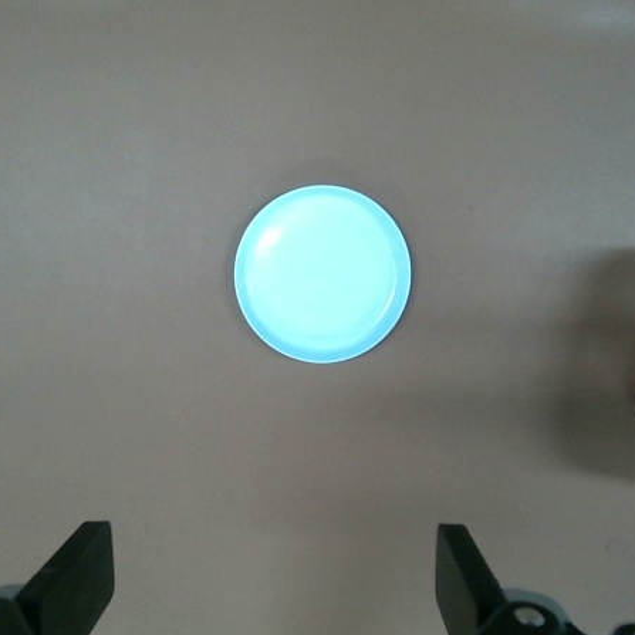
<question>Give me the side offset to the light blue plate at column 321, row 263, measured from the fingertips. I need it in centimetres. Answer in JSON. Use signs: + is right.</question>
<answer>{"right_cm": 2.4}</answer>
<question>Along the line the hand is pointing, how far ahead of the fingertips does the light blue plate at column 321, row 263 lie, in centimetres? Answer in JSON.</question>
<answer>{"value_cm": 43.5}</answer>
